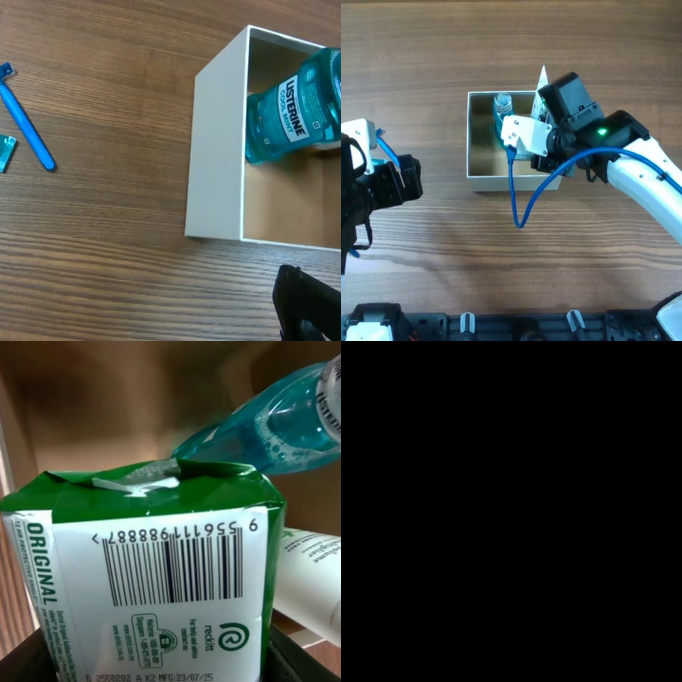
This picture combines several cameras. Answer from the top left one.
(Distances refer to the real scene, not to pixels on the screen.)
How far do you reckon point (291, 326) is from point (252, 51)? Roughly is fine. ~275 millimeters
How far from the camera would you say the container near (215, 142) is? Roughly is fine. ~293 millimeters
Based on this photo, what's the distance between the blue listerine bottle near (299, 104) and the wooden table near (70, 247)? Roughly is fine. ~241 millimeters
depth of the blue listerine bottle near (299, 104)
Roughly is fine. ~276 millimeters
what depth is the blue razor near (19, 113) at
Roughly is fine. ~273 millimeters
